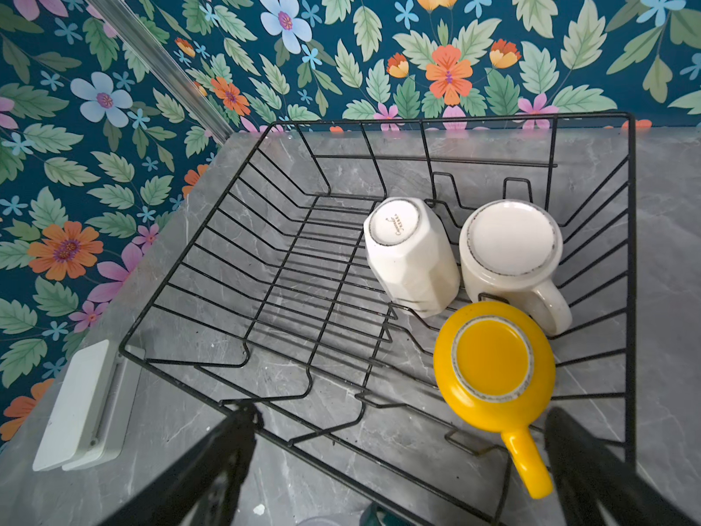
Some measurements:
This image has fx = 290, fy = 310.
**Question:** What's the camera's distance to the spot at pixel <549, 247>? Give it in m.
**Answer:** It's 0.210 m away.

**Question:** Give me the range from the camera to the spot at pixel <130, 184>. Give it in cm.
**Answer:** It's about 69.8 cm away.

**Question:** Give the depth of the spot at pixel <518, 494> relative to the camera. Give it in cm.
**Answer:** That's 23.7 cm.

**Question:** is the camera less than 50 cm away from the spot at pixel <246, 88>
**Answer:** no

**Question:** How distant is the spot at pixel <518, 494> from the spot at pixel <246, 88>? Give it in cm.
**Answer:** approx 75.4 cm

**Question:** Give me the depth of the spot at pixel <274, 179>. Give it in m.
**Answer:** That's 0.601 m.

